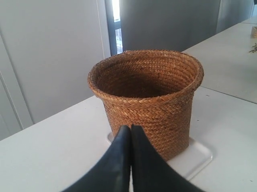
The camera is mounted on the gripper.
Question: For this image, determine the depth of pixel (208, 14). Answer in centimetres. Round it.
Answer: 188

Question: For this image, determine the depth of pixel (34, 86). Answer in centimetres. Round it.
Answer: 103

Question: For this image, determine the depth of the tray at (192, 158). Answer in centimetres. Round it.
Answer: 51

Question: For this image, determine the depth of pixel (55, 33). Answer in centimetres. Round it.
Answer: 102

